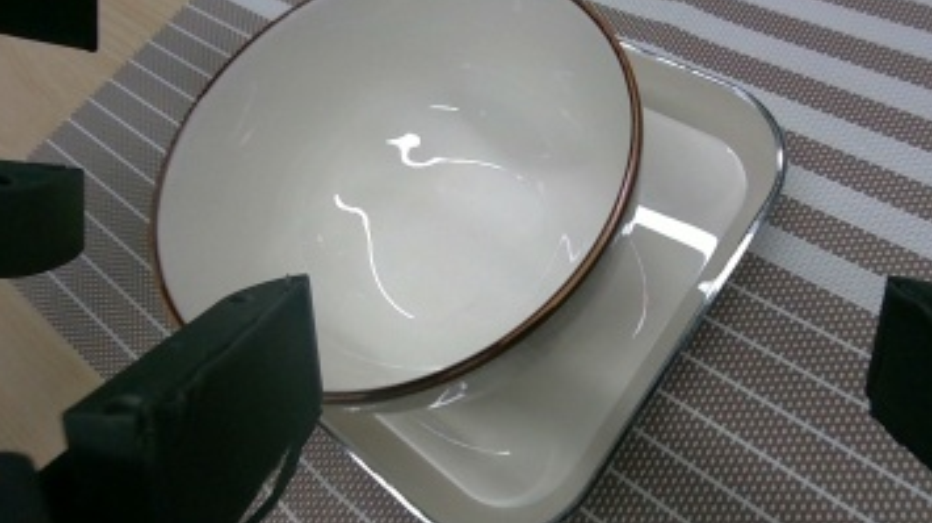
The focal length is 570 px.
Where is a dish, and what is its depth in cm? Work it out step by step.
Pixel: (492, 458)
Edges: (410, 506), (753, 97)
Apparent size = sqrt((753 - 410)**2 + (506 - 97)**2) = 534 px
Real size ~ 15.7 cm
Depth = focal length * real size / apparent size = 570 * 15.7 / 534 = 16.8 cm
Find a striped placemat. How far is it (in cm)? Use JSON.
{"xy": [912, 48], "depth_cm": 19.1}
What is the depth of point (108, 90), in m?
0.264
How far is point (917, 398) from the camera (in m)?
0.078
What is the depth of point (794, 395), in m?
0.155
